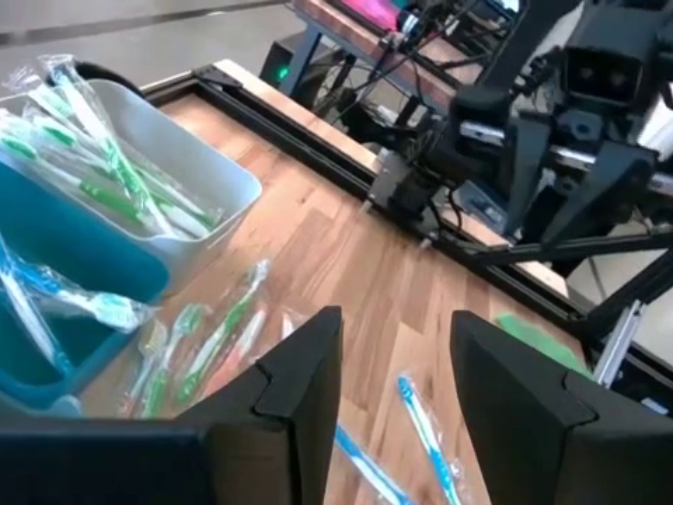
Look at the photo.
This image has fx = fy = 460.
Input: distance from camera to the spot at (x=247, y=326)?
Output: About 16.6 inches.
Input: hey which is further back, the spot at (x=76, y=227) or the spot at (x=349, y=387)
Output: The spot at (x=349, y=387).
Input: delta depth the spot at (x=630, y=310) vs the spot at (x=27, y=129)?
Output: About 12.1 inches.
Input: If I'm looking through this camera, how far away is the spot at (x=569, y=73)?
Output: About 10.9 inches.
